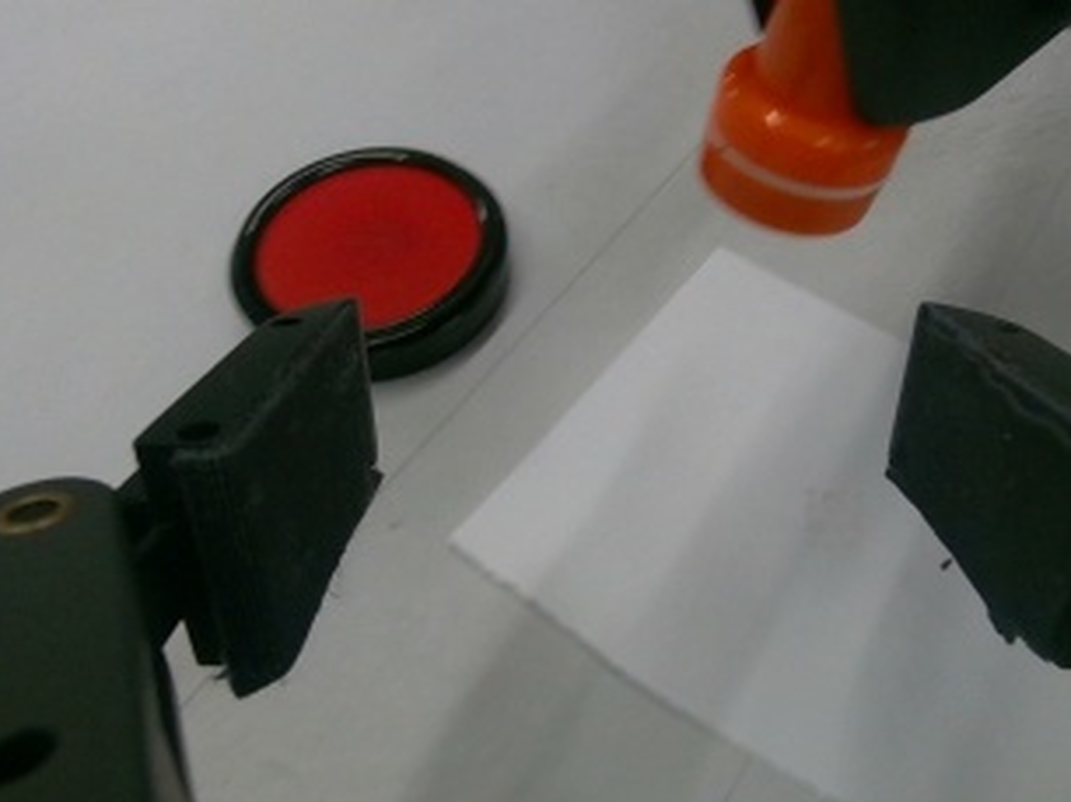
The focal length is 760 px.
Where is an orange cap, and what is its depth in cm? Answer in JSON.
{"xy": [799, 162], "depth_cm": 9.5}
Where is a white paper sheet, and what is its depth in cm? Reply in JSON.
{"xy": [701, 527], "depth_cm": 16.1}
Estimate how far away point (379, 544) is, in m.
0.160
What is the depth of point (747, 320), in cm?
18.9
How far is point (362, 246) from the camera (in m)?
0.188
